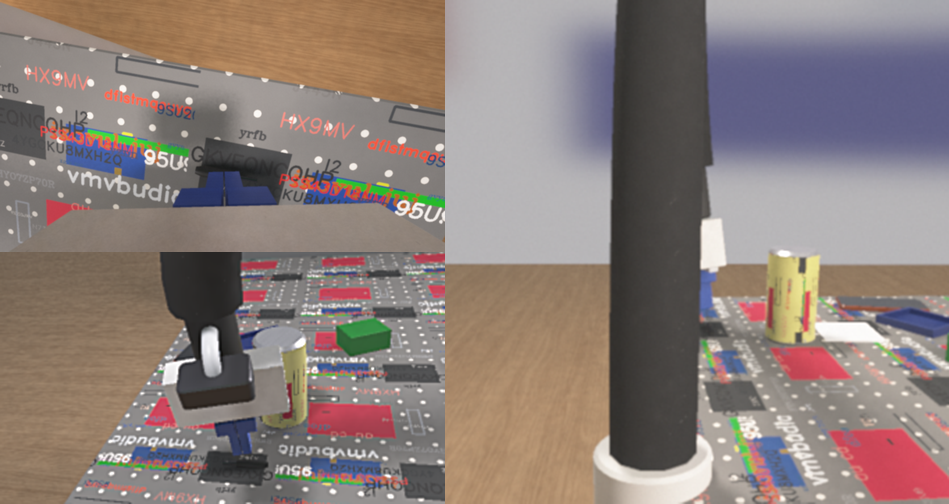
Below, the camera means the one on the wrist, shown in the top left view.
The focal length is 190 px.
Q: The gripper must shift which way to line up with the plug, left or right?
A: Left.
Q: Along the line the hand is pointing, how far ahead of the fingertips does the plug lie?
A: 2.8 centimeters.
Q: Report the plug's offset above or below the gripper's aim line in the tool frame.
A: 0.2 centimeters up.
